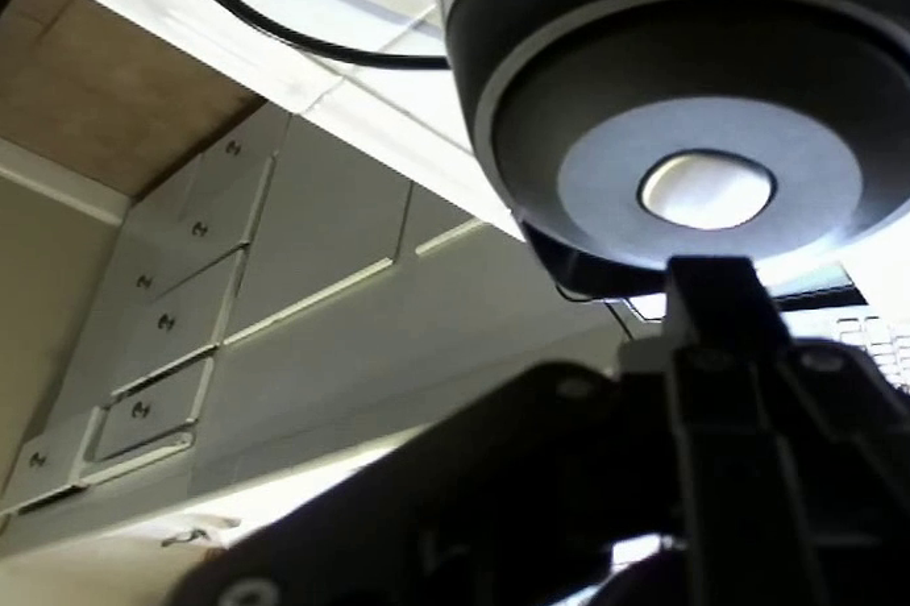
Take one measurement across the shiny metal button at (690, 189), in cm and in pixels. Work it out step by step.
Physical size ≈ 2.7 cm
Opposite edges: (643, 184), (769, 198)
Size in pixels = sqrt((769 - 643)^2 + (198 - 184)^2) = 127 px
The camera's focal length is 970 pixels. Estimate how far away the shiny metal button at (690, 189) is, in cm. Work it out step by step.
Distance from the camera = focal length * physical size / size in pixels = 970 * 2.7 / 127 = 20.6 cm
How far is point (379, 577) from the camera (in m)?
0.089
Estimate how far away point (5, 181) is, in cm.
235.5
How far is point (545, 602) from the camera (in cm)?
11.6
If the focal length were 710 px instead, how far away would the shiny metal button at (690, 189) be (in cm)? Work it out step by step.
Distance from the camera = focal length * physical size / size in pixels = 710 * 2.7 / 127 = 15.1 cm
